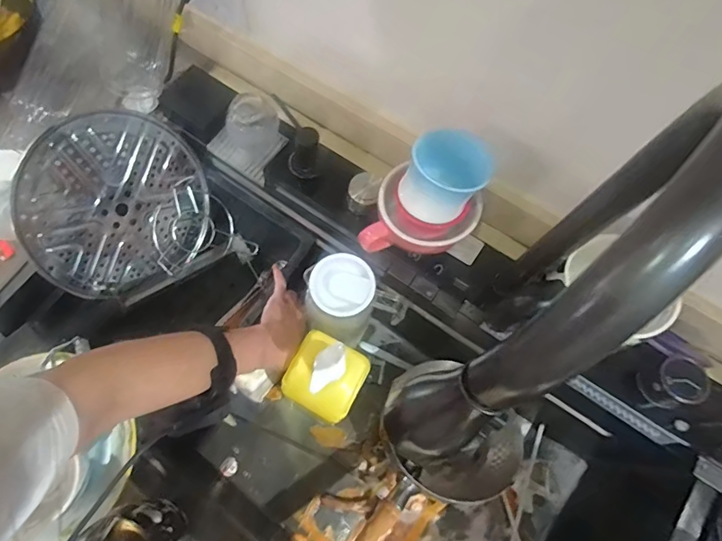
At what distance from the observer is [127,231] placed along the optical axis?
58.5cm

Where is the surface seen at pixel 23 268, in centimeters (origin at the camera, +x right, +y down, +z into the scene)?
(-41.2, -0.3, 51.5)

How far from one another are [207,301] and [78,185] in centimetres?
22.6

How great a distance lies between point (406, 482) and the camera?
0.580m

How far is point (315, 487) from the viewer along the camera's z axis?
64.6 cm

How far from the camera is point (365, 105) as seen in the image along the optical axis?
58.4 cm

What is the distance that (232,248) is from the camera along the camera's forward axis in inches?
26.46

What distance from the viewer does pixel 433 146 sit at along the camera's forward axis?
0.431 m

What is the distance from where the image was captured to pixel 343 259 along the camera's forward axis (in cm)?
52.8

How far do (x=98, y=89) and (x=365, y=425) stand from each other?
590 mm

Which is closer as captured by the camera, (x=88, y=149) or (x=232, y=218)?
(x=88, y=149)

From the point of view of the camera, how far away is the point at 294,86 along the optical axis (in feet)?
2.001

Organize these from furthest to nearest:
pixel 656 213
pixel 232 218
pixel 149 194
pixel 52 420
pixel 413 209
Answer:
pixel 232 218 → pixel 149 194 → pixel 413 209 → pixel 52 420 → pixel 656 213

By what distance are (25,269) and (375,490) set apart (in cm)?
53.0

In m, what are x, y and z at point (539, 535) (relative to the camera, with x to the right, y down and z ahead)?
(0.229, 0.349, 0.647)

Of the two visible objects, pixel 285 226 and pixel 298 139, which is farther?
pixel 285 226

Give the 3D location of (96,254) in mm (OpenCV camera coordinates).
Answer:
(-344, -21, 560)

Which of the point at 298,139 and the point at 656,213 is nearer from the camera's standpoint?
the point at 656,213

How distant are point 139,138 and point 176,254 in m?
0.167

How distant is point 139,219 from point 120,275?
0.266ft

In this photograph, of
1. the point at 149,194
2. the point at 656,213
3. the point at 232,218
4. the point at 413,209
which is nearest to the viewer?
the point at 656,213

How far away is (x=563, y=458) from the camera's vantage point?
2.270 feet

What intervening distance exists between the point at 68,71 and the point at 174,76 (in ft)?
0.436
